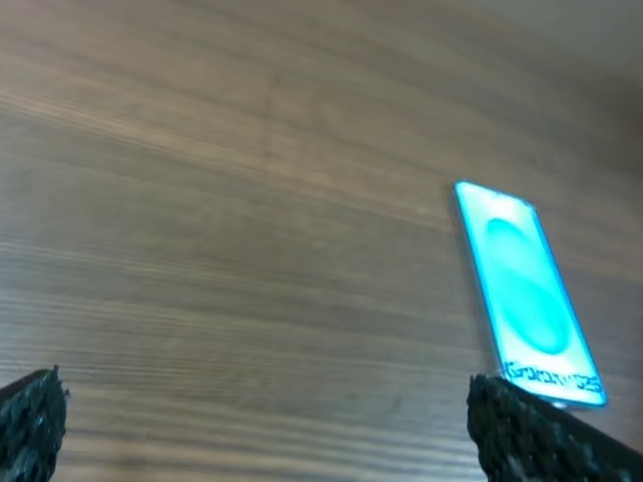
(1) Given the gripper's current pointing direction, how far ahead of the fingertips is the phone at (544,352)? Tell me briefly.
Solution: The phone is 11.7 cm ahead.
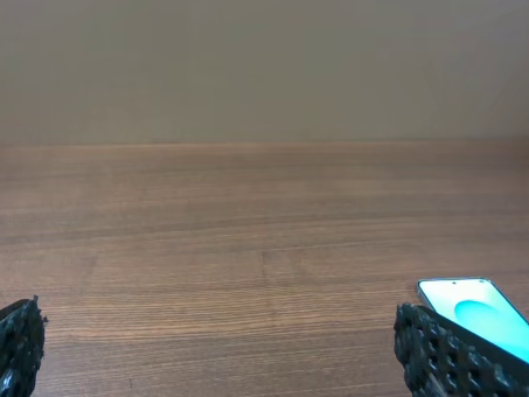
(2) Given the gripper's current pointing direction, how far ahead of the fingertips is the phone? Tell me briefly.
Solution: The phone is 17.7 cm ahead.
